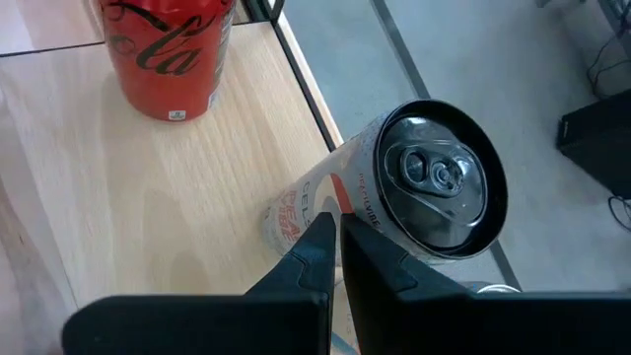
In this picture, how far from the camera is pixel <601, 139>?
66.9 in
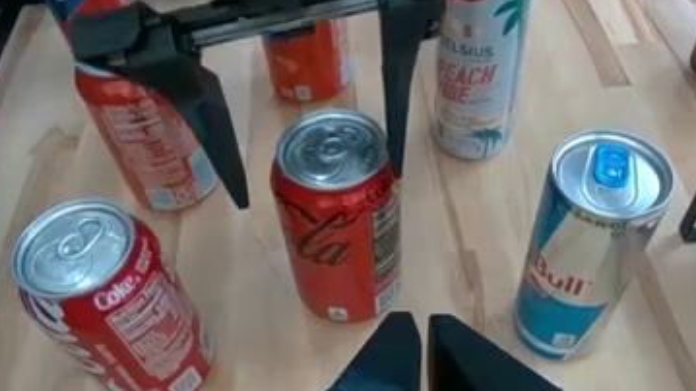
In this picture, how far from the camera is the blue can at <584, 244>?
10.6 in
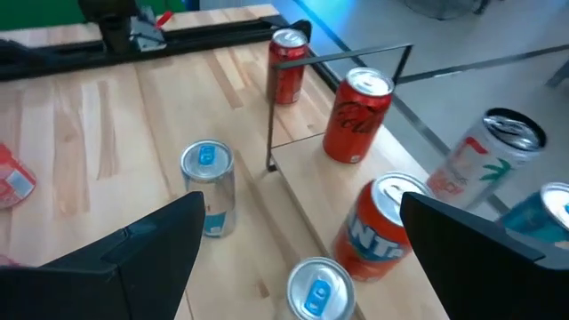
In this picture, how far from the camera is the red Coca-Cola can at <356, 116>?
13.2 in
